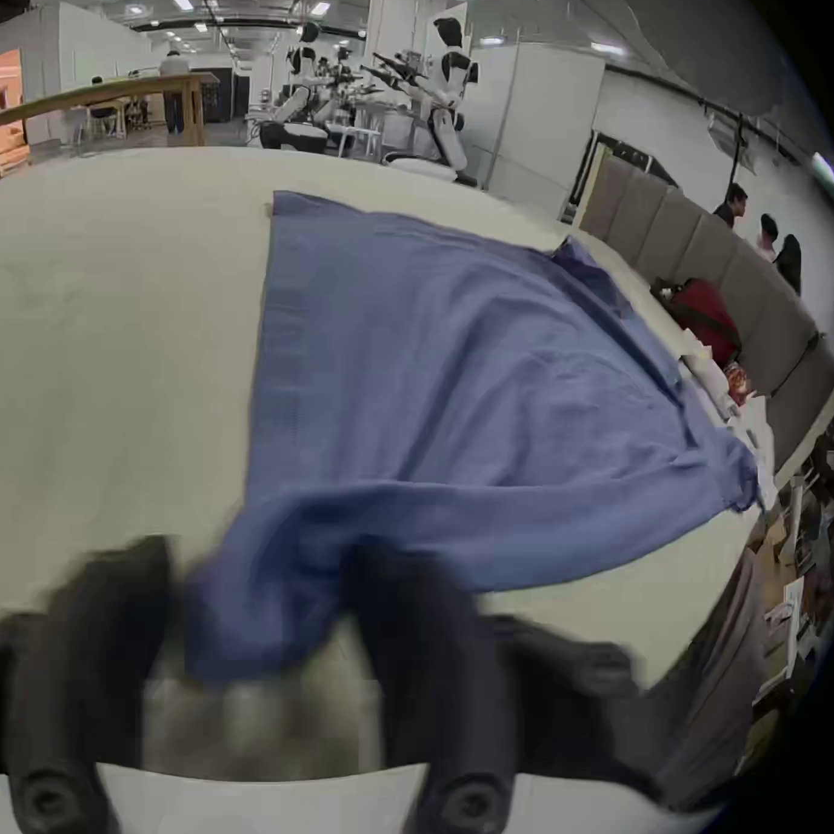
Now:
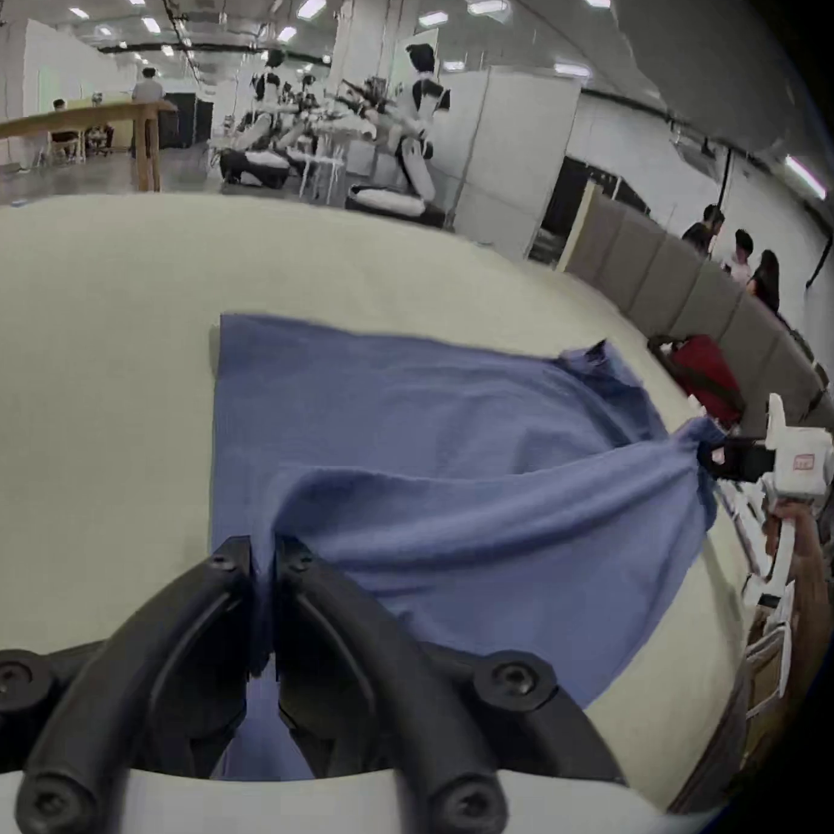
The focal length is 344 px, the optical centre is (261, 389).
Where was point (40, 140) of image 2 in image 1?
[79, 116]
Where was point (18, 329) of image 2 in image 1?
[140, 201]
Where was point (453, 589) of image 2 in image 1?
[435, 290]
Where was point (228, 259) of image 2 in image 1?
[284, 177]
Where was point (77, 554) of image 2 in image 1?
[211, 259]
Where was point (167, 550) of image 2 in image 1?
[265, 258]
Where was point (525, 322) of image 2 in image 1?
[519, 234]
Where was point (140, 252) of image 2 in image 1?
[217, 172]
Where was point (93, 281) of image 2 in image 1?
[188, 183]
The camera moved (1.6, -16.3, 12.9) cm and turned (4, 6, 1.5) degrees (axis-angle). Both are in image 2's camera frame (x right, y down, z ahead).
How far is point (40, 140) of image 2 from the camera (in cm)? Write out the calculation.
Match in image 1: (79, 116)
Lens distortion: too large to triangulate
Depth by eye ≈ 408.1 cm
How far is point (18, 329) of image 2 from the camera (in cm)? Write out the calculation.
Match in image 1: (140, 201)
Lens distortion: too large to triangulate
Depth by eye ≈ 26.4 cm
